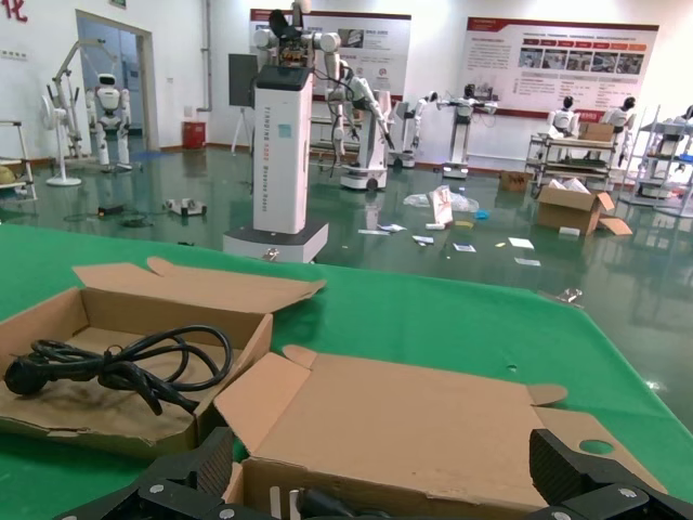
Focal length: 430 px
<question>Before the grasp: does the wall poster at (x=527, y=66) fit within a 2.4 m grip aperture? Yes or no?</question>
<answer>yes</answer>
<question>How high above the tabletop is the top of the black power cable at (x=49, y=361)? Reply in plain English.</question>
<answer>It reaches 0.059 m.</answer>
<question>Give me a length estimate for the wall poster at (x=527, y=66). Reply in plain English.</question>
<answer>around 2.538 m</answer>
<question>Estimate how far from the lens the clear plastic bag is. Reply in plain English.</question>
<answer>The camera is 5.042 m from the clear plastic bag.</answer>
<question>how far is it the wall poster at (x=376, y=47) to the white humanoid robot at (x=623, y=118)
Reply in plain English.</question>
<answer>It comes to 3.651 m.</answer>
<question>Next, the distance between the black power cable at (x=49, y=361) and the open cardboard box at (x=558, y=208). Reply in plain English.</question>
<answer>Roughly 4.859 m.</answer>
